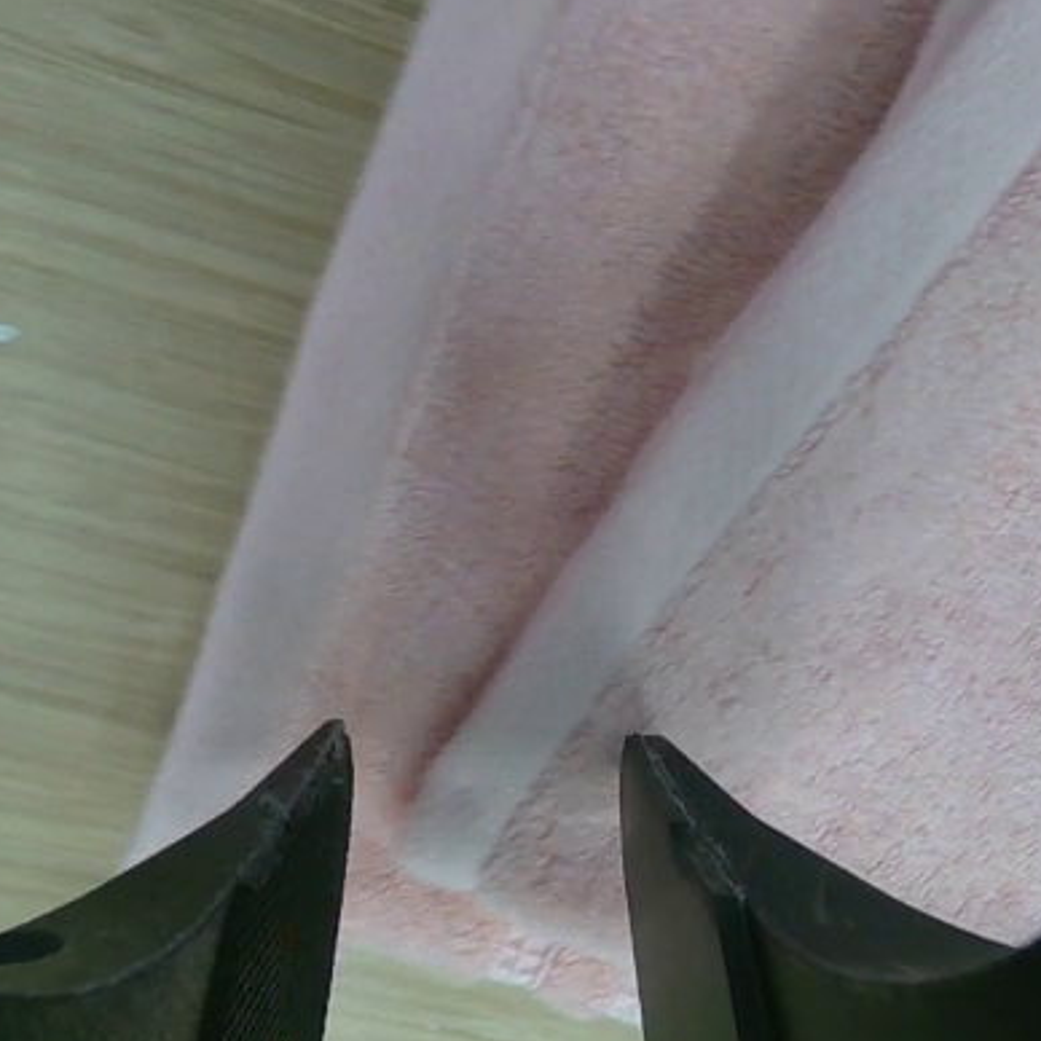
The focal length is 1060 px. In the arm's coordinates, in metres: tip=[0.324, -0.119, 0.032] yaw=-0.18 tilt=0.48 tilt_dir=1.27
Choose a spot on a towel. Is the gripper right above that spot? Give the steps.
Towel: at (833, 382)
Spot straight below the gripper: (489, 711)
Error right in the picture ≈ 0.047 m
Error up in the picture ≈ 0.050 m
Picture right, in the arm's axes = (cos(yaw), sin(yaw)) = (cos(-0.18), sin(-0.18)) = (0.984, -0.179)
Picture up, in the arm's axes = (-sin(yaw), cos(yaw)) = (0.179, 0.984)
Move = error right · picture right + error up · picture up = 0.047 · (0.984, -0.179) + 0.050 · (0.179, 0.984) = (0.055, 0.041) m
Target = tip + move = (0.324, -0.119) + (0.055, 0.041) = (0.379, -0.078) m
Distance to move = √(0.055² + 0.041²) = 0.069 m
Lined up (within 0.02 m)? 0.069 ≥ 0.02, so no
